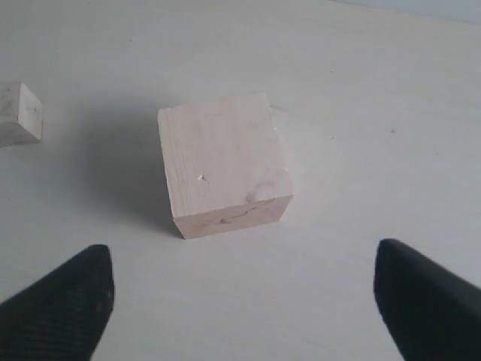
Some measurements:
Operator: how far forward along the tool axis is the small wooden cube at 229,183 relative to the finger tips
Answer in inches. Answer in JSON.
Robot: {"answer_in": 4.8}
